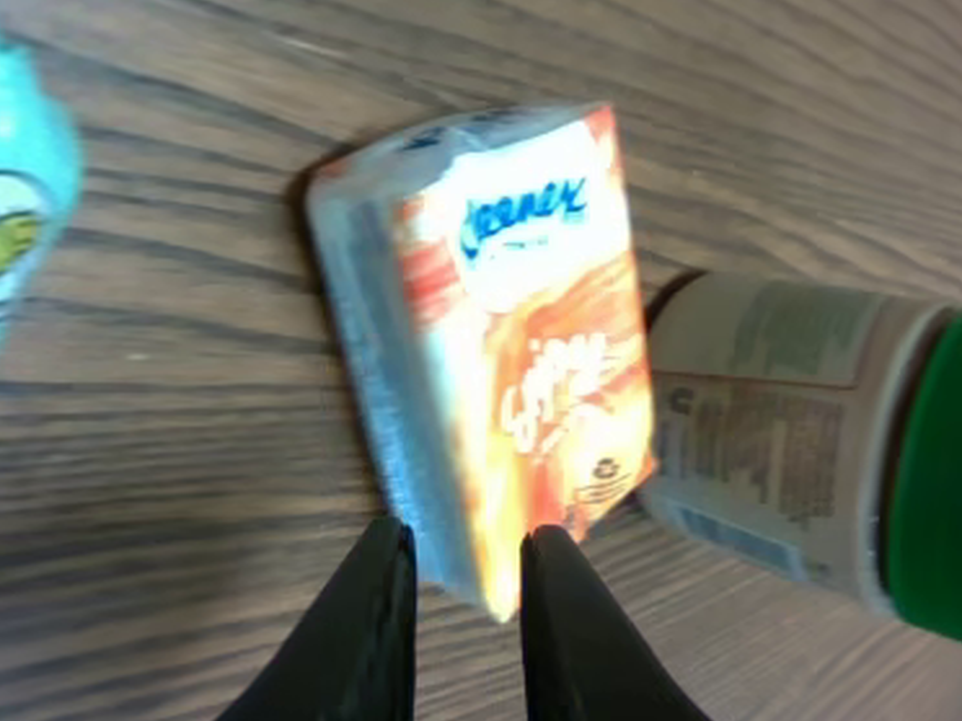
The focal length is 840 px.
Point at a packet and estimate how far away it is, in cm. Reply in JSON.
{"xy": [471, 213], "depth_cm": 11.8}
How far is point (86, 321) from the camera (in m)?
0.109
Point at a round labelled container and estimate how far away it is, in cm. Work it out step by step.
Position in the image: (880, 432)
Edges: (840, 591), (893, 299)
Apparent size = sqrt((893 - 840)^2 + (591 - 299)^2) = 297 px
True size ≈ 5.9 cm
Depth = focal length * true size / apparent size = 840 * 5.9 / 297 = 16.7 cm
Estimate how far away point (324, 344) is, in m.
0.136
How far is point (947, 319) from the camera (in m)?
0.164
